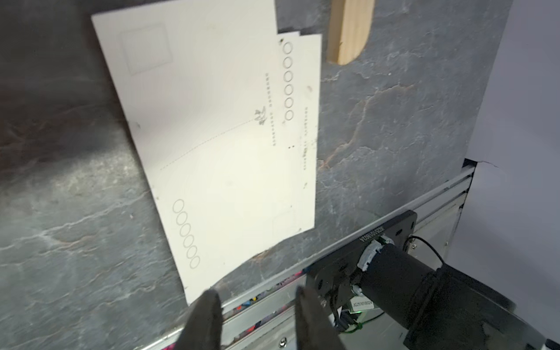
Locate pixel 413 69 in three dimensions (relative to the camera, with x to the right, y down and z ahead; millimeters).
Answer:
(126, -95, 285)

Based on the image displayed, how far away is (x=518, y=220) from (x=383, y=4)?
474mm

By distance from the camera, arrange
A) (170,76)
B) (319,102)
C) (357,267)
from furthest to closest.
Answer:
1. (357,267)
2. (319,102)
3. (170,76)

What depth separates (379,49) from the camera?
0.781 feet

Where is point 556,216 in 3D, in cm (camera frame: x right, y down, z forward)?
(40.9, 5.3, 49.1)

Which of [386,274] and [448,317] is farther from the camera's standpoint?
[386,274]

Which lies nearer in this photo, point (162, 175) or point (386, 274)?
point (162, 175)

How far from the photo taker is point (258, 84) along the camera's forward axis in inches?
6.52

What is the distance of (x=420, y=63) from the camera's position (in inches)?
11.44

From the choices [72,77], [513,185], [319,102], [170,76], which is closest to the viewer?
[72,77]

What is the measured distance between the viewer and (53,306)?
13.8 centimetres

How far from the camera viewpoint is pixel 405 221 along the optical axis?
39.1 cm

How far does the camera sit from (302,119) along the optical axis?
200 millimetres

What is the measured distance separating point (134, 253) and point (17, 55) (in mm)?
103

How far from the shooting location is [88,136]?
119 mm

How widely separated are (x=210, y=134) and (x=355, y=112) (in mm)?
137

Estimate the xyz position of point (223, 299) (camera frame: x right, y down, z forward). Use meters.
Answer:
(-0.042, 0.083, 0.220)

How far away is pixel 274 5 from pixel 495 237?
579 mm

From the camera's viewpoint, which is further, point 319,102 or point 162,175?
point 319,102

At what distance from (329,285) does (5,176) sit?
276 millimetres

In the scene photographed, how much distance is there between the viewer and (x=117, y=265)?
0.501 feet

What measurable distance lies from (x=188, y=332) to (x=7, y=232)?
0.312ft

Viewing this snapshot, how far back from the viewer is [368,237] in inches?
13.32
